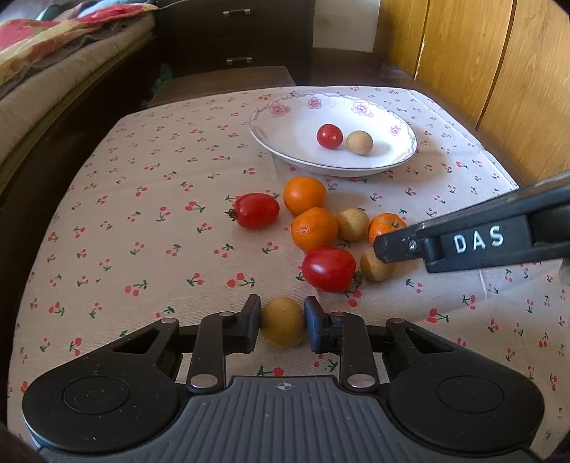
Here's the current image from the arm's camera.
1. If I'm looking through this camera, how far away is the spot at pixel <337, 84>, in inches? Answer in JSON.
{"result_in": 40.6}
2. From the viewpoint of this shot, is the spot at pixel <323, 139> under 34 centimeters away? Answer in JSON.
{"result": true}
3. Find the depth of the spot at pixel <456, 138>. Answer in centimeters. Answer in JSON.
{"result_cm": 31.5}
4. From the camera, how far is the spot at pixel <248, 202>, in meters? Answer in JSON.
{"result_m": 0.199}
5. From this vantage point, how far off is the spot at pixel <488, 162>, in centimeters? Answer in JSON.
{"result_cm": 28.1}
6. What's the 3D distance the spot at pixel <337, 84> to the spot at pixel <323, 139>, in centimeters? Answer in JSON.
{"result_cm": 99.2}
